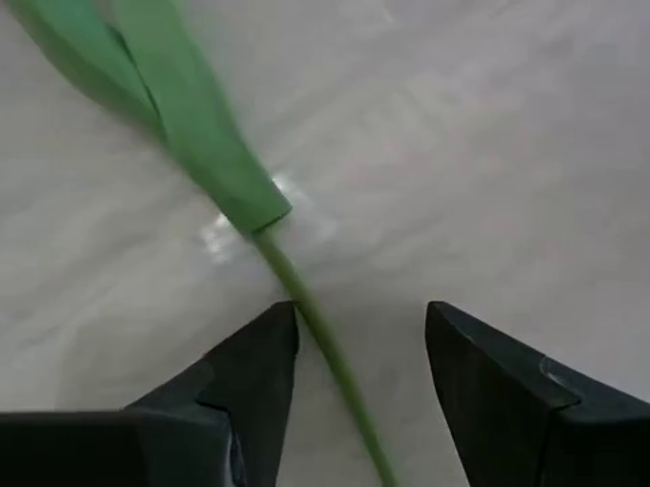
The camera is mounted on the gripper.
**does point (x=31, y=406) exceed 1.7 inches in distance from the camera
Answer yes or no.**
yes

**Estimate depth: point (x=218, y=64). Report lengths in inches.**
4.6 inches

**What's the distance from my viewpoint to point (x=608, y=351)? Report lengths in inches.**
4.9 inches

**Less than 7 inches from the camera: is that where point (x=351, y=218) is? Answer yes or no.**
yes

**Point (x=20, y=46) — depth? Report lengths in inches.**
4.4 inches

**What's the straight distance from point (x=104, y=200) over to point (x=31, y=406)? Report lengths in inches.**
2.1 inches

